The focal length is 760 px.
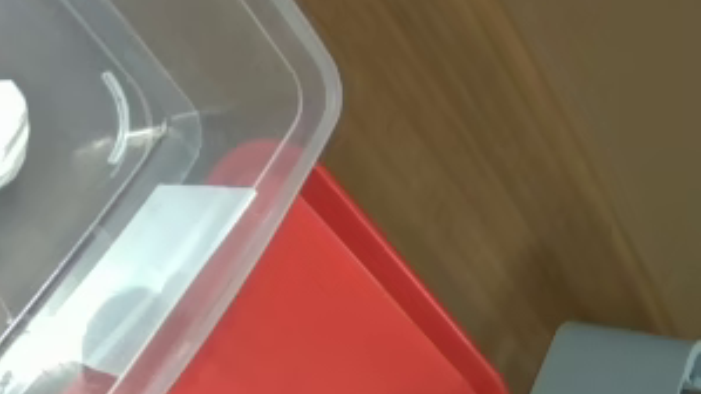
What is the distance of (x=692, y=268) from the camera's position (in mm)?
671

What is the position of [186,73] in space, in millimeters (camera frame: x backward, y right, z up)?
(-325, -70, 52)

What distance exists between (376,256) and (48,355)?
0.656 ft

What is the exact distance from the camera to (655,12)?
50.3 centimetres

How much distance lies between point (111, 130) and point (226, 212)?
90 millimetres

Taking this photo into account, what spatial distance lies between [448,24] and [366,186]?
0.430ft

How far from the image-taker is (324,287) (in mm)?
408

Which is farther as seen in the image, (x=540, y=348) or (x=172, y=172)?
(x=540, y=348)

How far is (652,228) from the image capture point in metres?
0.659

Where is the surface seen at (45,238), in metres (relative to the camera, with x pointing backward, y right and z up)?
(-0.299, -0.122, -0.016)

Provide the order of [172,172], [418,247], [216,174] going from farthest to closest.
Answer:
[418,247]
[172,172]
[216,174]

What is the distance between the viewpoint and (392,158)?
1.504 feet

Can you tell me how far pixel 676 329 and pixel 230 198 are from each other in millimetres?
604

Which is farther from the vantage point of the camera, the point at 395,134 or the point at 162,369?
the point at 395,134

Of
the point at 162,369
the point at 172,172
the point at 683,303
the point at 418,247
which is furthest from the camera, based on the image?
the point at 683,303

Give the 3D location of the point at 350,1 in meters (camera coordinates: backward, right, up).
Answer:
(-0.440, -0.001, 0.109)

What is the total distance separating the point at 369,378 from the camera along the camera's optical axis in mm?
429

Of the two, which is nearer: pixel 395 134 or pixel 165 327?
pixel 165 327

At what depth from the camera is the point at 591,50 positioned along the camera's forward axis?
54.8cm

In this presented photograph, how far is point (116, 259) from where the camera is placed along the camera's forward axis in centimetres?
28.6

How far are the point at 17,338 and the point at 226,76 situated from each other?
0.131 metres

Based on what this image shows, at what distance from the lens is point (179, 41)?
30.8 centimetres

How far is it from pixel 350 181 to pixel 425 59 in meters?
0.102
